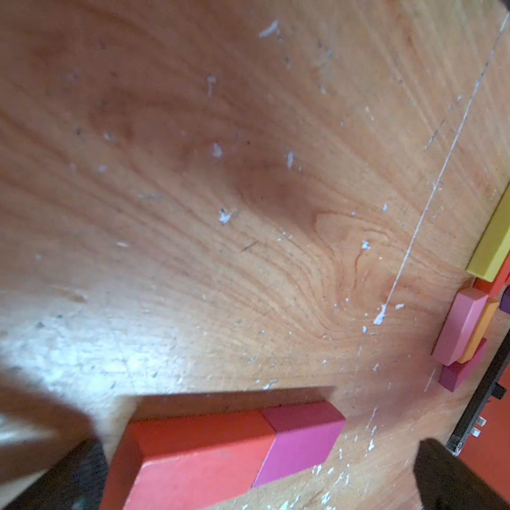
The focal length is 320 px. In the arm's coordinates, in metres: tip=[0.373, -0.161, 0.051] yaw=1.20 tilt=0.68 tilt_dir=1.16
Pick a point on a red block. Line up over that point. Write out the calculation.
Red block: at (185, 463)
Where the gripper would land: (204, 386)
Offset right in the image ≈ -0.016 m
Offset up in the image ≈ -0.012 m
Image right, in the arm's axes = (cos(yaw), sin(yaw)) = (cos(1.20), sin(1.20)) = (0.362, 0.932)
Image up, in the arm's axes = (-sin(yaw), cos(yaw)) = (-0.932, 0.362)
Move = offset right · image right + offset up · image up = -0.016 · (0.362, 0.932) + (-0.012) · (-0.932, 0.362) = (0.005, -0.019) m
Goal = tip + move = (0.373, -0.161) + (0.005, -0.019) = (0.378, -0.180) m
Distance to move = √(0.005² + (-0.019)²) = 0.01965 m
Already lined up (within 0.02 m)? 0.01965 < 0.02, so yes
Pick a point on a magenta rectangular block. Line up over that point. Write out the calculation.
Magenta rectangular block: at (450, 381)
Where the gripper would land: (204, 386)
Offset right in the image ≈ 0.258 m
Offset up in the image ≈ -0.153 m
Image right, in the arm's axes = (cos(yaw), sin(yaw)) = (cos(1.20), sin(1.20)) = (0.362, 0.932)
Image up, in the arm's axes = (-sin(yaw), cos(yaw)) = (-0.932, 0.362)
Move = offset right · image right + offset up · image up = 0.258 · (0.362, 0.932) + (-0.153) · (-0.932, 0.362) = (0.236, 0.185) m
Goal = tip + move = (0.373, -0.161) + (0.236, 0.185) = (0.609, 0.024) m
Distance to move = √(0.236² + 0.185²) = 0.300 m
Already lined up (within 0.02 m)? 0.300 ≥ 0.02, so no
